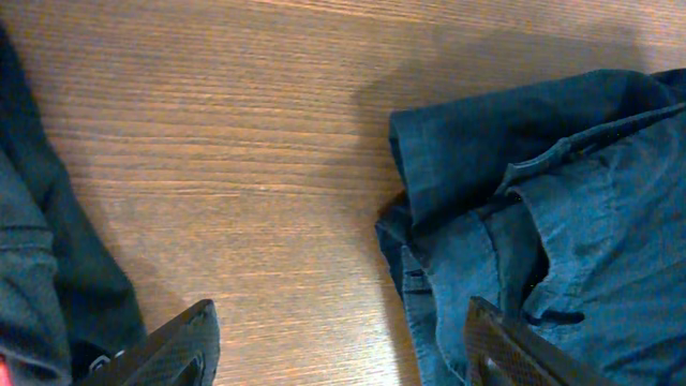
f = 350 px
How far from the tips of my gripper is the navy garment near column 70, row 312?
15.0 cm
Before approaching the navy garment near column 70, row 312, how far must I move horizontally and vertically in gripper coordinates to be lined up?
13.1 cm to the left, 5.2 cm down
